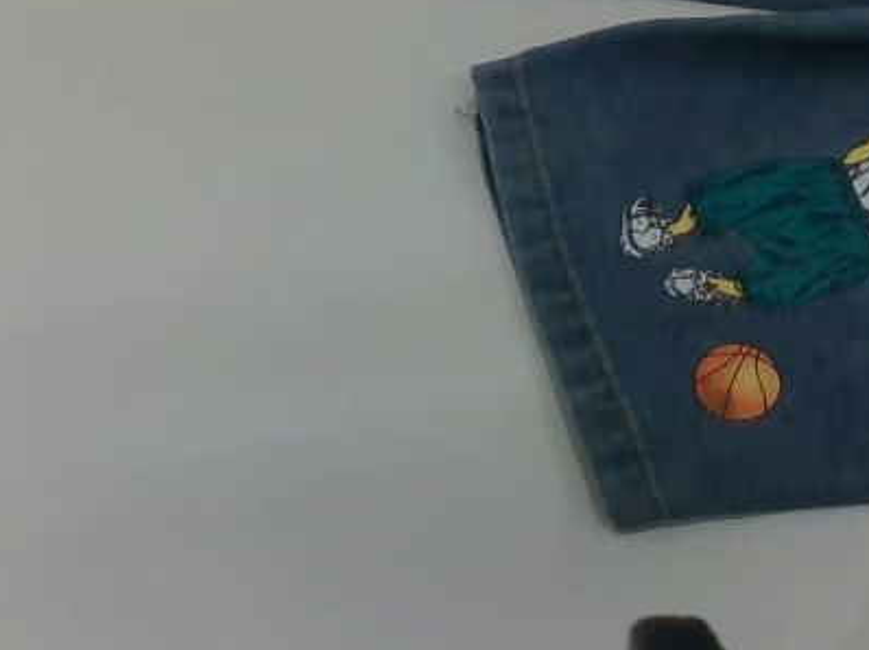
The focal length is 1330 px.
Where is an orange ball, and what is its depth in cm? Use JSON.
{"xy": [739, 380], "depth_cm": 39.4}
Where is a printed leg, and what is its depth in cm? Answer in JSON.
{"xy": [699, 284], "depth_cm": 41.2}
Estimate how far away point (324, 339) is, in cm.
41.7
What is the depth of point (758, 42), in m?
0.456
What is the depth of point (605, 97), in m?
0.450
